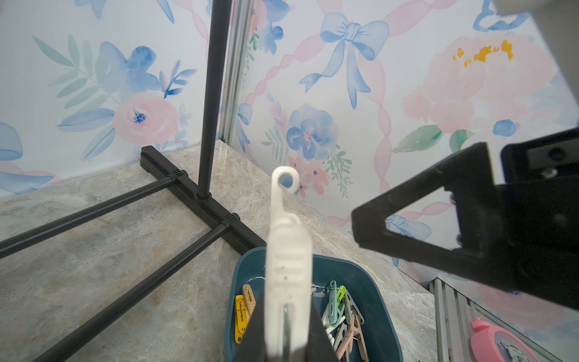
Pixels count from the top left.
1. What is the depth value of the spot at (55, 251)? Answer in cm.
29.5
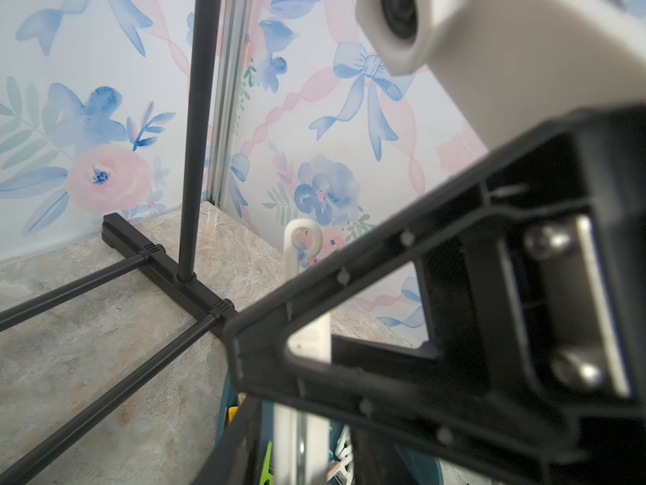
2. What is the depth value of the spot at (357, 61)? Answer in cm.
46.8
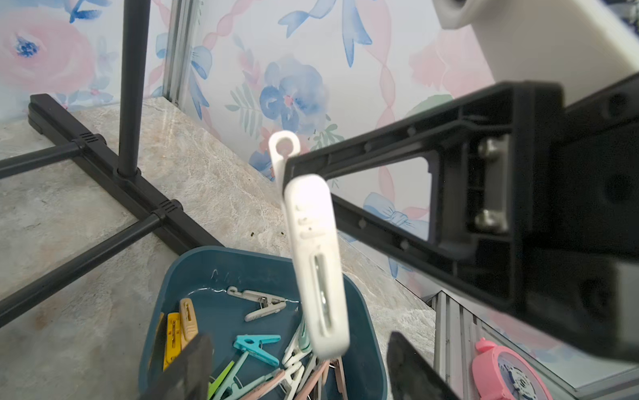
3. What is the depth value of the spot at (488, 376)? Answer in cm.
43.8
